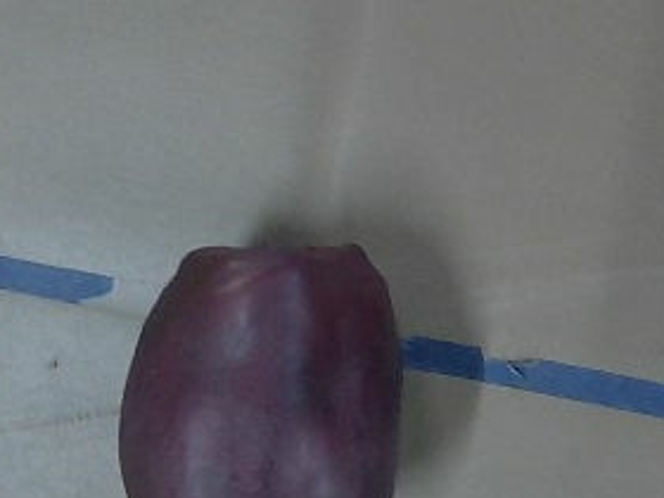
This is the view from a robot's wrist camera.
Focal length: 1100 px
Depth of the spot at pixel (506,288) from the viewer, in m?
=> Close to 0.311 m.
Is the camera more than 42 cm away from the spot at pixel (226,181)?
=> no
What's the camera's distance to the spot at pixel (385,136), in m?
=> I'd say 0.310 m.
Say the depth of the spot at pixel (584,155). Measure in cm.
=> It's roughly 30.5 cm from the lens.
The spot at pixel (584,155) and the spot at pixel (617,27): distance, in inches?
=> The distance is about 1.4 in.
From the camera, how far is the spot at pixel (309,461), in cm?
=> That's 26.7 cm.
